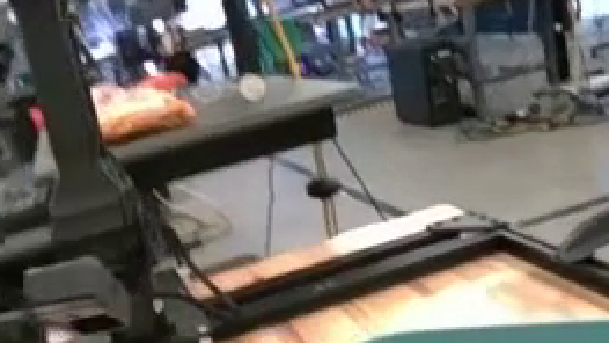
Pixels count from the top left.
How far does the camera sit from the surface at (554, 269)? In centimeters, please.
approx. 68.0 centimeters

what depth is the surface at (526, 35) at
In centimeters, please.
approx. 500.0 centimeters

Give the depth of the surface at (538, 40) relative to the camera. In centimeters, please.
approx. 493.8 centimeters

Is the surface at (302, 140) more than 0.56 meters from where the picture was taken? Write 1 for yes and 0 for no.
1

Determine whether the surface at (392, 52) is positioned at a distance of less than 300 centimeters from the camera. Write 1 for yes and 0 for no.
0

